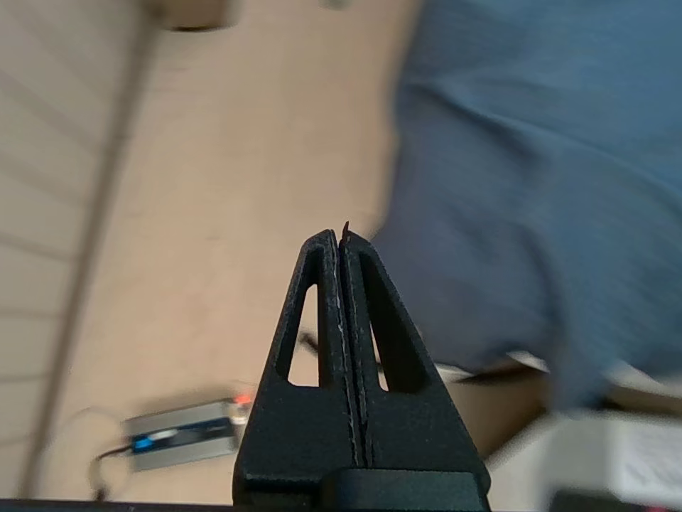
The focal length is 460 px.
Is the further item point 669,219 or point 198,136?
point 198,136

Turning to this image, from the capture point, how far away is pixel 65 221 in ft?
3.338

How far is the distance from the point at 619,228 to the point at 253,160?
909 mm

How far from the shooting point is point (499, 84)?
380 millimetres

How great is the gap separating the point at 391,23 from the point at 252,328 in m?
0.818

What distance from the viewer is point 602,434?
688mm

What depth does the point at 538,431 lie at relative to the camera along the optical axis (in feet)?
2.279

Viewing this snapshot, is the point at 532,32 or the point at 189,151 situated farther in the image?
the point at 189,151

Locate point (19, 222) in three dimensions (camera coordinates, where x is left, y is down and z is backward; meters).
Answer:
(0.666, -0.070, -0.893)

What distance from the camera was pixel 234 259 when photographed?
107.4 centimetres

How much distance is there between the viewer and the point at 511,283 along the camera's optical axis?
15.27 inches

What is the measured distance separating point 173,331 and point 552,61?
0.934 m

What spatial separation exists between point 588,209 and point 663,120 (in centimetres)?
8.2

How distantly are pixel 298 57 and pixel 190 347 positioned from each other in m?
0.765

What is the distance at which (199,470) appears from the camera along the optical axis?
0.958 m

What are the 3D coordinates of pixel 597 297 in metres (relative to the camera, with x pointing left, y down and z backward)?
(-0.188, 0.031, -0.361)

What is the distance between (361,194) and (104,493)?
0.887 metres

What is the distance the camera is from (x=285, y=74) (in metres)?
1.170

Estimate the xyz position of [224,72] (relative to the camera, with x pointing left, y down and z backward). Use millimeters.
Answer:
(310, -482, -1196)

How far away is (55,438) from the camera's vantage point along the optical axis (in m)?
1.016

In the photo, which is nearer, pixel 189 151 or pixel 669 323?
pixel 669 323
